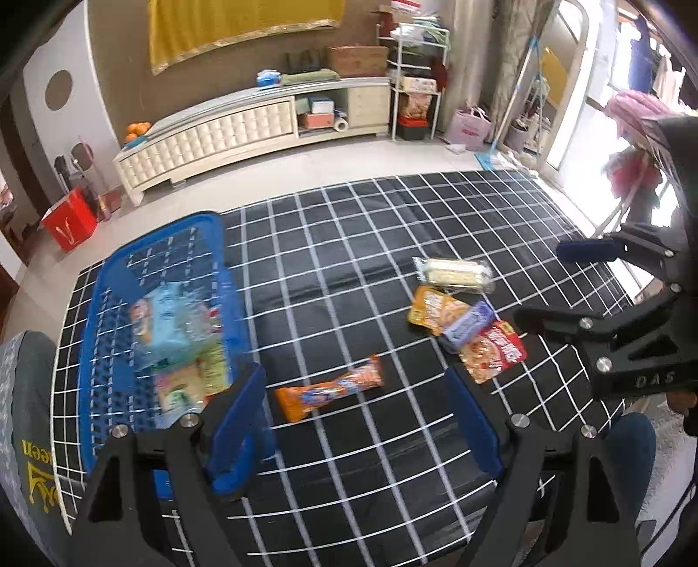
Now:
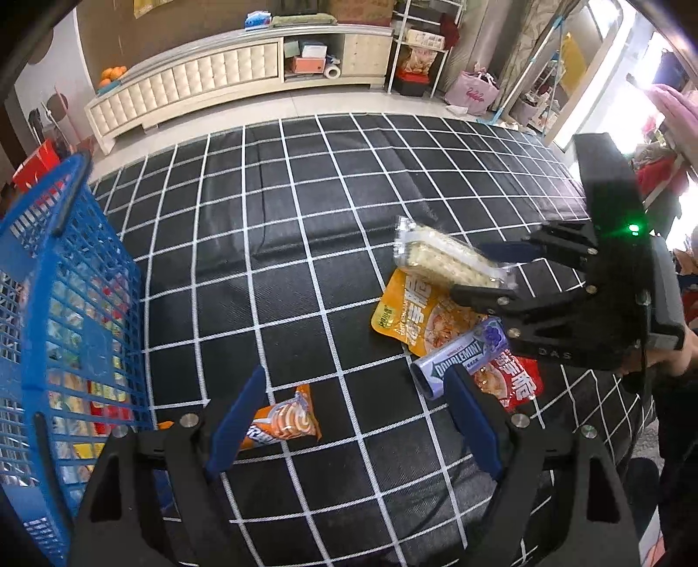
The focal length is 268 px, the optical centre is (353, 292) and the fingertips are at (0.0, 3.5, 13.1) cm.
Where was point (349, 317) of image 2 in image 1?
[393, 317]
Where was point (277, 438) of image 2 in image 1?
[360, 389]
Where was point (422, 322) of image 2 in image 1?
[439, 316]
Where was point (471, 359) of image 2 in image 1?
[473, 325]
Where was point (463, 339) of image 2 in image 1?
[466, 315]
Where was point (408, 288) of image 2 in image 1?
[428, 298]
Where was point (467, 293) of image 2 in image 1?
[465, 296]
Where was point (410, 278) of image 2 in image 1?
[428, 292]
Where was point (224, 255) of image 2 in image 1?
[306, 287]
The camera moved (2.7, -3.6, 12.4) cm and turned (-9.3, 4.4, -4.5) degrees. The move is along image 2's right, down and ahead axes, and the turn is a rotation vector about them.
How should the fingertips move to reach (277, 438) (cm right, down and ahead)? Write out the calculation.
Same point in image 1: (360, 389)
Lens distortion: too large to triangulate
Depth ≈ 13.8 cm
Right of the camera ≈ -4.5 cm
Down from the camera ≈ 8.7 cm
Offset = (right, down, depth) - fingertips = (-4.5, 8.7, 13.8) - (0.0, 3.5, 13.1) = (-4.5, 5.2, 0.7) cm
Between the fingers? no
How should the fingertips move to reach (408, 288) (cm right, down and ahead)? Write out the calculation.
Same point in image 1: (428, 298)
Lens distortion: small
Without the rotation = (428, 298) rotated by (9.3, -4.4, 4.5) degrees = (408, 260)
Parallax in y = 260 - 288 = -28 px
Pixels from centre = 260 - 292 = -32 px
Depth = (focal length * move down - pixels from centre * move ahead) / parallax = (268 * (-3.6) - (-32) * 12.4) / (-28) = (-964.8 - (-396.8)) / (-28) = -568 / (-28) = 20.3 cm
Right of the camera = (x - centre x) * depth / focal length = (408 - 353) * 20.3 / 268 = 4.2 cm
Down from the camera = (y - centre y) * depth / focal length = (288 - 292) * 20.3 / 268 = -0.3 cm
Offset = (right, down, depth) - fingertips = (4.2, -0.3, 20.3) - (0.0, 3.5, 13.1) = (4.2, -3.8, 7.2) cm
Between the fingers? no
